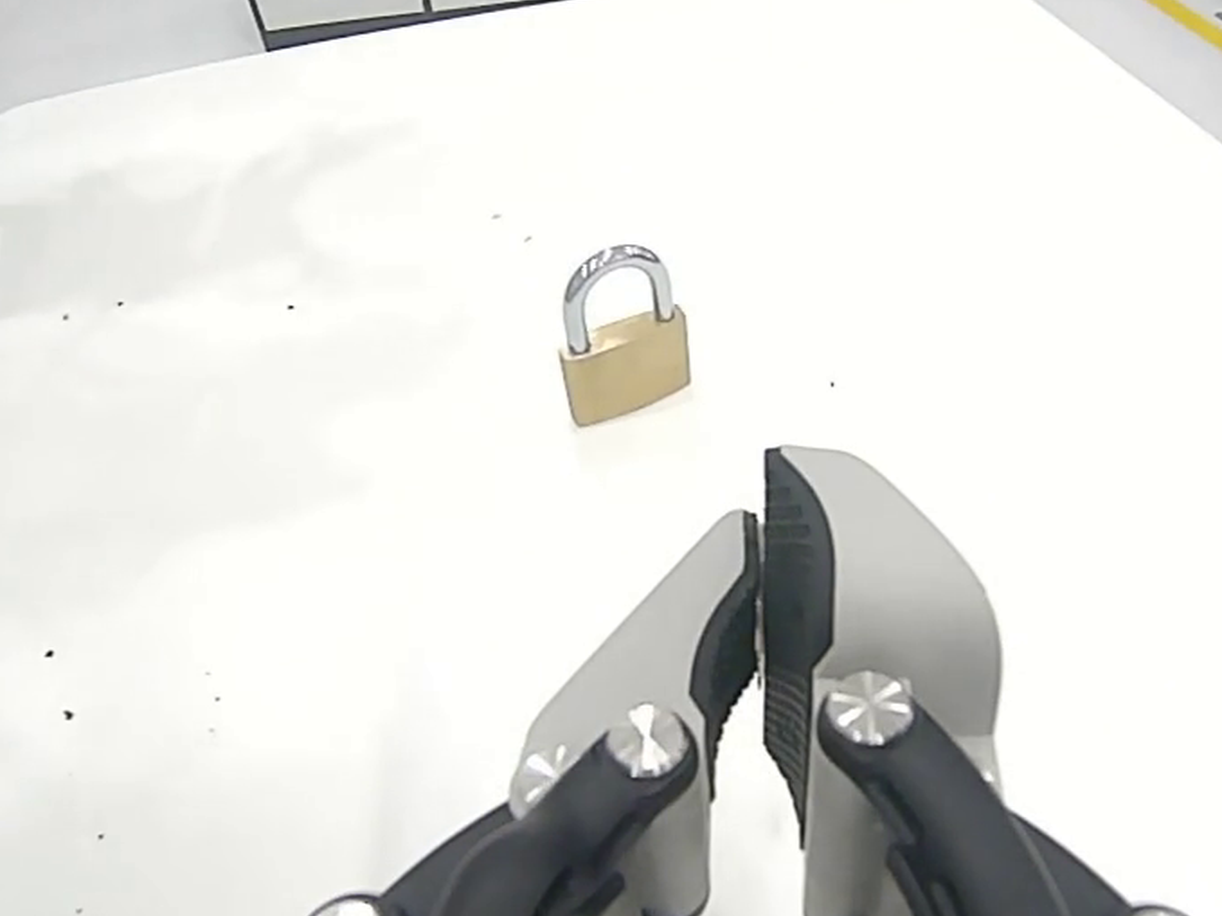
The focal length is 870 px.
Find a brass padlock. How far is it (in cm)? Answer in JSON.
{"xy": [618, 366], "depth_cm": 29.2}
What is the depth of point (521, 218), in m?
0.380
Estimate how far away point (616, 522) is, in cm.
27.6
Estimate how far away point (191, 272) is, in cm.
36.9
